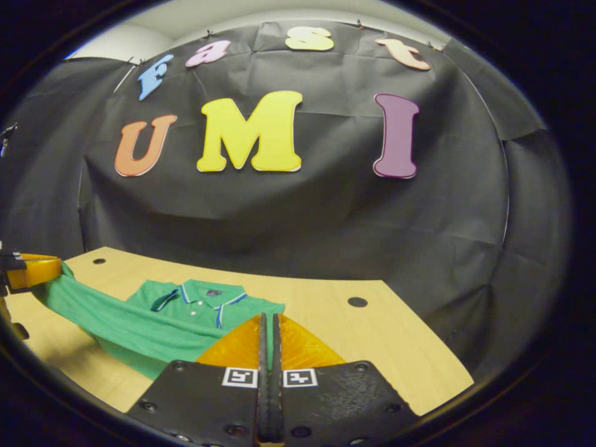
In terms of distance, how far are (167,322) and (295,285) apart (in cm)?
37.2

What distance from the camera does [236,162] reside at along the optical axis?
0.557m

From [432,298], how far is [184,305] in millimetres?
747

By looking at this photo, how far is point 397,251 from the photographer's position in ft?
1.910

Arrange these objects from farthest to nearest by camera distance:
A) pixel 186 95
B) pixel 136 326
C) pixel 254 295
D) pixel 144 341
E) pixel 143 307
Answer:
pixel 186 95 > pixel 254 295 > pixel 143 307 > pixel 136 326 > pixel 144 341

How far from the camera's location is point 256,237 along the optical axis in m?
0.607

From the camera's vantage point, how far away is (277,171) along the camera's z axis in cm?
55.3

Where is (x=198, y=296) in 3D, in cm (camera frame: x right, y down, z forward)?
(-23.2, 19.7, 40.0)

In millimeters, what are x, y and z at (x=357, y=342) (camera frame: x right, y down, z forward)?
(129, 264, 317)

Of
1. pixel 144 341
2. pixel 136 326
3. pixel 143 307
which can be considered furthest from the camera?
pixel 143 307

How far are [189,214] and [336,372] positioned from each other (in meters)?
0.655

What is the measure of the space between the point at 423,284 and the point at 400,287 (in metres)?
0.085

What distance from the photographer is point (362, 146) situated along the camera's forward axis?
19.85 inches

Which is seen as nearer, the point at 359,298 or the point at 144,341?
the point at 144,341

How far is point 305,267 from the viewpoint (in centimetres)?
62.9

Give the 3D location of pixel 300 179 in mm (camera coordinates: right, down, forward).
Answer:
(8, -141, 549)

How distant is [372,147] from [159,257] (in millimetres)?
856

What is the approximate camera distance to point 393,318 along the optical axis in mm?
398

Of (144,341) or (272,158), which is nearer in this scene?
(144,341)

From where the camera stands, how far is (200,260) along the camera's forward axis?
0.632 metres

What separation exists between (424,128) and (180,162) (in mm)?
809

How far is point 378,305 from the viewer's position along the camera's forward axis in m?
0.463

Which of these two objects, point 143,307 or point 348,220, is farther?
point 348,220
